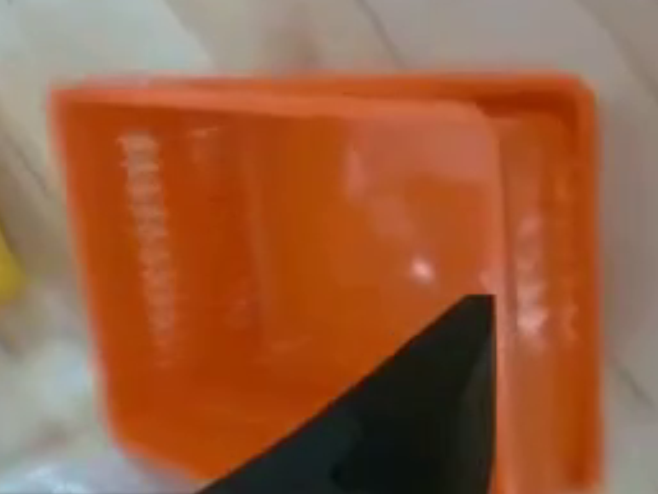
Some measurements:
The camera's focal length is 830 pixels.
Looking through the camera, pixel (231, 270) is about 30cm away.
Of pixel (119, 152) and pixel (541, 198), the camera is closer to pixel (541, 198).
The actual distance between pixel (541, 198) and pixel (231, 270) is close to 13cm.
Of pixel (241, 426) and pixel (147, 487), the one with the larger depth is pixel (147, 487).
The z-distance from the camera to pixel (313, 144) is 29cm.
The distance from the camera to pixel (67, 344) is 38cm.
